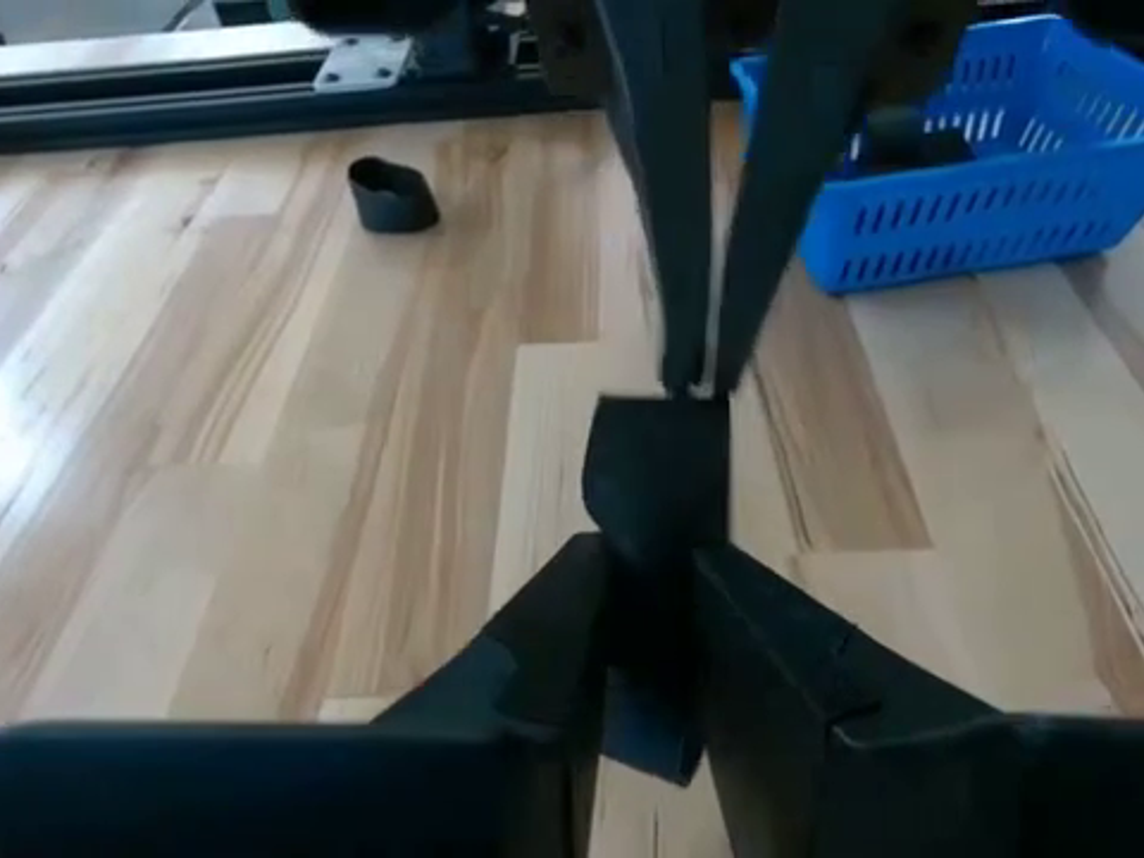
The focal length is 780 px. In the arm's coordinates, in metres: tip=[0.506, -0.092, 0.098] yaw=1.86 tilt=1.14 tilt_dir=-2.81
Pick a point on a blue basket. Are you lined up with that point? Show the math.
Blue basket: at (1114, 110)
Where the gripper would land if lowered vertically: (653, 570)
Error right in the picture ≈ 0.203 m
Error up in the picture ≈ 0.251 m
Picture right, in the arm's axes = (cos(yaw), sin(yaw)) = (cos(1.86), sin(1.86)) = (-0.285, 0.958)
Picture up, in the arm's axes = (-sin(yaw), cos(yaw)) = (-0.958, -0.285)
Move = error right · picture right + error up · picture up = 0.203 · (-0.285, 0.958) + 0.251 · (-0.958, -0.285) = (-0.298, 0.123) m
Goal = tip + move = (0.506, -0.092) + (-0.298, 0.123) = (0.208, 0.031) m
Distance to move = √((-0.298)² + 0.123²) = 0.322 m
Lined up (within 0.02 m)? 0.322 ≥ 0.02, so no
